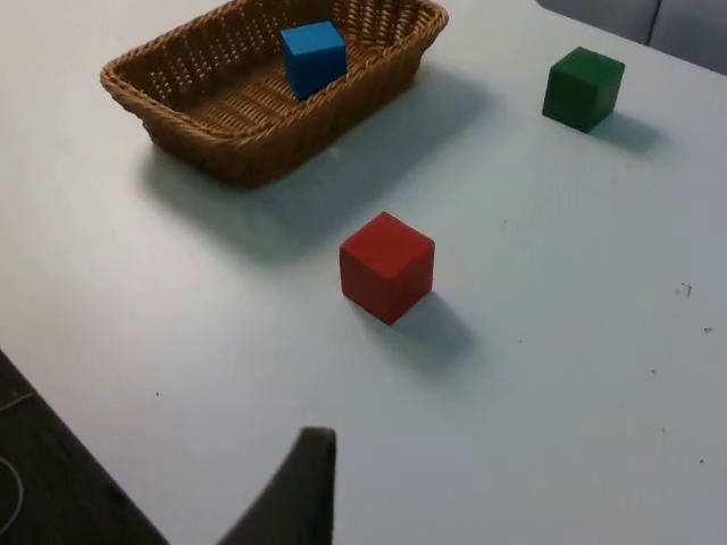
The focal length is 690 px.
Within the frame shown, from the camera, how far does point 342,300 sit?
516 mm

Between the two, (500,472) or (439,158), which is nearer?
(500,472)

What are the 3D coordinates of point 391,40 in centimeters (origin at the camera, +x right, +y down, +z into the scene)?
(3.0, -26.1, 72.1)

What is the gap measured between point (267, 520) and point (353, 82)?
0.550 meters

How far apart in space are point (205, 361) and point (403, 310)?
0.145 m

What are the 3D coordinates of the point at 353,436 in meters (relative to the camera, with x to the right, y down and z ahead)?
(-0.006, 0.092, 0.438)

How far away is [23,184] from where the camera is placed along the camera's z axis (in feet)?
2.027

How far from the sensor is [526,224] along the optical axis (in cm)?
56.5

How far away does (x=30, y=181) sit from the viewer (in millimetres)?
620

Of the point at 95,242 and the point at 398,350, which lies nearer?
the point at 398,350

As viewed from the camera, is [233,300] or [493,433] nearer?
[493,433]

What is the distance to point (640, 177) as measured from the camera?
0.601 metres

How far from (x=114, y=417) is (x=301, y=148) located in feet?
0.915

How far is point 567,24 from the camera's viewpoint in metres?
0.780

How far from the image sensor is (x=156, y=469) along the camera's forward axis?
427mm

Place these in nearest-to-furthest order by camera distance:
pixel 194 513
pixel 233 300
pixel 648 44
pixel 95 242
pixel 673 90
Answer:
pixel 194 513 < pixel 233 300 < pixel 95 242 < pixel 673 90 < pixel 648 44

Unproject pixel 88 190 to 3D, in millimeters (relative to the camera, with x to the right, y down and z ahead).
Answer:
(-240, -89, 609)

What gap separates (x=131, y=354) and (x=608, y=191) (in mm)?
406

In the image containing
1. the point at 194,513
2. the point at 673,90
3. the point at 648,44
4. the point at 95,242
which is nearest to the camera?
the point at 194,513

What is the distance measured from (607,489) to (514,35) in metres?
0.537

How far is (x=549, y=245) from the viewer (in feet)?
1.801

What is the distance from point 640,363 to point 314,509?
0.429 meters

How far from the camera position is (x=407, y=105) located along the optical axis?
26.96 inches
